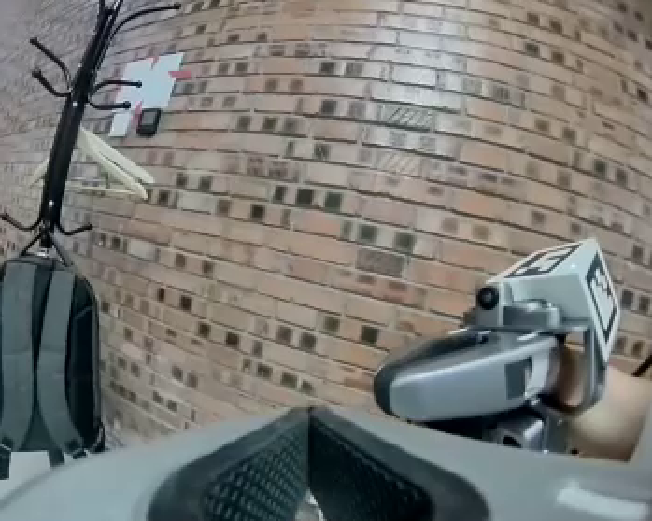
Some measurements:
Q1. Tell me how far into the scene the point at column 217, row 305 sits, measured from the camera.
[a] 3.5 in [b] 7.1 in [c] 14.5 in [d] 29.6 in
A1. d

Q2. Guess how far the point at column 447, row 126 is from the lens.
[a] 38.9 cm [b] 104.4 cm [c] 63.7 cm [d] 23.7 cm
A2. c

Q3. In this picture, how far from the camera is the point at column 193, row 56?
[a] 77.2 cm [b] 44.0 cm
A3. a

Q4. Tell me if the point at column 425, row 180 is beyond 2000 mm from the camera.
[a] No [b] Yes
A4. a

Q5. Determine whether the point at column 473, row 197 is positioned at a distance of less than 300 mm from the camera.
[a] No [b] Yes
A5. a

